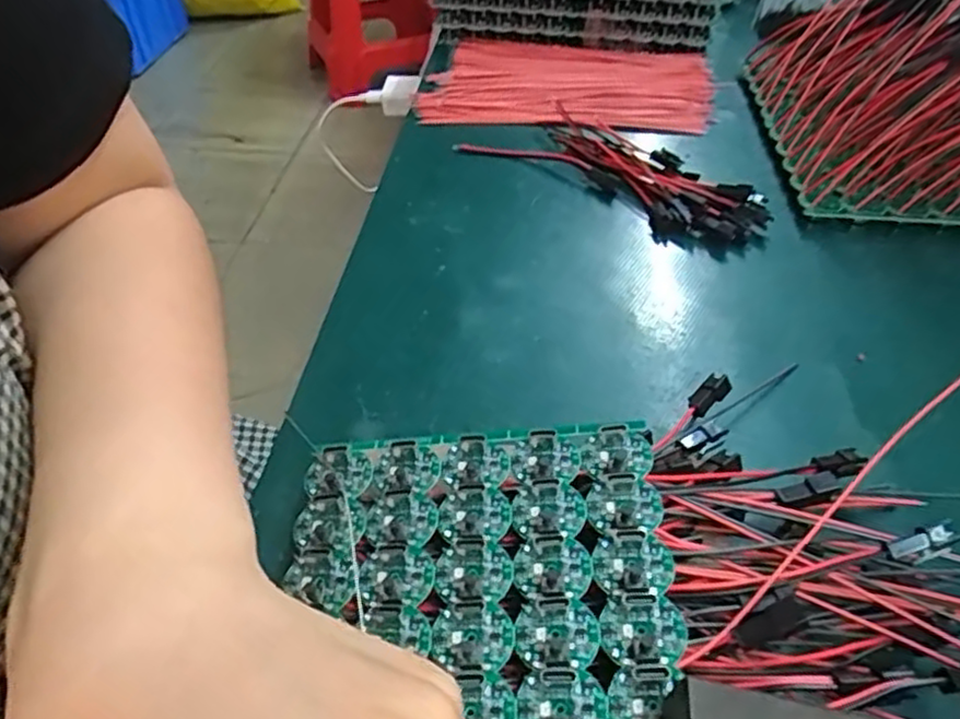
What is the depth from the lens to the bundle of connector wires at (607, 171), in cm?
40.4
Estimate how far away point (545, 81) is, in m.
0.486
